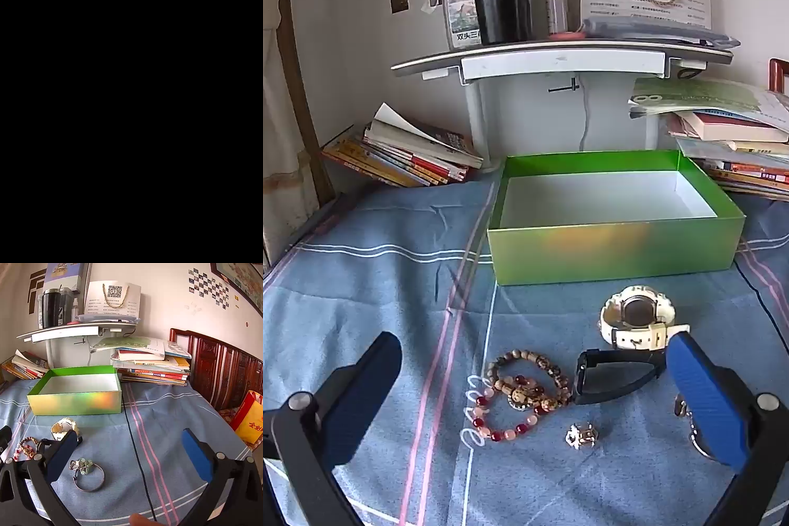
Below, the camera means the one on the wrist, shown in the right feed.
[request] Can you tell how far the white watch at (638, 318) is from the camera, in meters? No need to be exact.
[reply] 0.28
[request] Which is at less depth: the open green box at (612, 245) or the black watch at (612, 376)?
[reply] black watch
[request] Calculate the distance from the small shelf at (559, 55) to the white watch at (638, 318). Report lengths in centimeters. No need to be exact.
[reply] 30
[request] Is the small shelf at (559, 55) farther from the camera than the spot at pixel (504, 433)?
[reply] yes
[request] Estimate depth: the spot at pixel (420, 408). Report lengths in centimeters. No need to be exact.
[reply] 24
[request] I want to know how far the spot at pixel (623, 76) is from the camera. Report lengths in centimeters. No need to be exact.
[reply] 56
